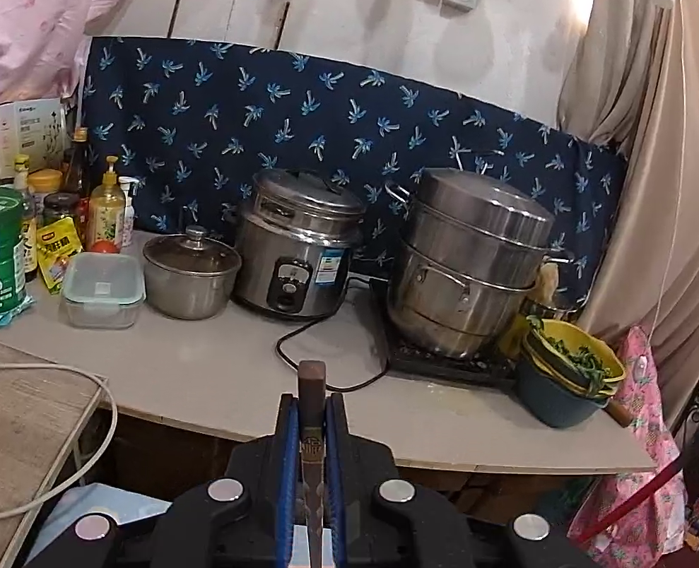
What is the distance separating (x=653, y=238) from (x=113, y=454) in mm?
1403

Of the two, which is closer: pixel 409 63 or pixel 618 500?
pixel 618 500

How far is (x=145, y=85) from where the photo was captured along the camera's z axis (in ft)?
2.93

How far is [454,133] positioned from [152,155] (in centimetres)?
75.5

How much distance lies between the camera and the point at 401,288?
831 millimetres

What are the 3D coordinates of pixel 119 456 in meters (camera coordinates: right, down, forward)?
(-0.438, 0.333, 0.703)

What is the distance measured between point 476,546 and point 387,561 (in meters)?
0.02

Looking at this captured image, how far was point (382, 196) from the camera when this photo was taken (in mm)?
1060

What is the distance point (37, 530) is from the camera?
340 millimetres

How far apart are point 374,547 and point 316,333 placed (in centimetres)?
79.8

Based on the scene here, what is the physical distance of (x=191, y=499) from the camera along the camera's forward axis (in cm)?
7.0

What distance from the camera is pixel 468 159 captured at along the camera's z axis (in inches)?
40.48

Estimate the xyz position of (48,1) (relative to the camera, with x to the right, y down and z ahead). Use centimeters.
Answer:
(-57.9, -57.2, 56.8)

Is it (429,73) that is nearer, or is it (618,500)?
(618,500)

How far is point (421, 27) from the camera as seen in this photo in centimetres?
99.4

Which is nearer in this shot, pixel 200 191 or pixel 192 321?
pixel 192 321

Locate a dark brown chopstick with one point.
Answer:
(312, 456)

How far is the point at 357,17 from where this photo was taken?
0.97 m
